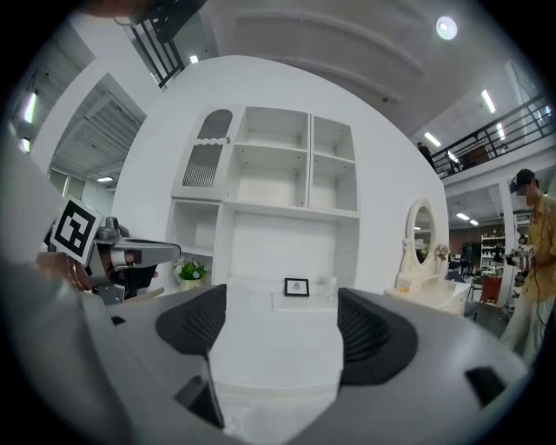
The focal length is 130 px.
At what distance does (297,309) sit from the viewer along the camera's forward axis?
1.900 feet

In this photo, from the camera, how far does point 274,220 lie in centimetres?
83.5

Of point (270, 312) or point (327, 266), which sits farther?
point (327, 266)

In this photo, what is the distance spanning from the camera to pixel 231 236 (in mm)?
771

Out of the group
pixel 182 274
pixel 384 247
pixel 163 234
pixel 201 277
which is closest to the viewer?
pixel 182 274

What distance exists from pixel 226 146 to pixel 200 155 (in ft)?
0.483

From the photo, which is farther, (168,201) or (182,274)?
(168,201)

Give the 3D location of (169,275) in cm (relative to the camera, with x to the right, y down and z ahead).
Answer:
(-56.6, 27.0, 53.7)

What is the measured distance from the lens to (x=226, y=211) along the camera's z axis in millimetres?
642

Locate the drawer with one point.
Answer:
(268, 388)

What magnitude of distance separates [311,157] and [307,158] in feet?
0.066

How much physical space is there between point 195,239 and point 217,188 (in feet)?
1.467

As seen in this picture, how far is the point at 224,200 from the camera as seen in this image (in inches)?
22.76

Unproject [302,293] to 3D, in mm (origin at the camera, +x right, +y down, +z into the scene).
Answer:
(145, 432, 742)

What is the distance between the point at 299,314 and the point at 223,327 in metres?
0.351

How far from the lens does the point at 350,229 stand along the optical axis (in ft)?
2.277

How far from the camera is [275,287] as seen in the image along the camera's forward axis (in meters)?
0.775

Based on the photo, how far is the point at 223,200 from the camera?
577mm
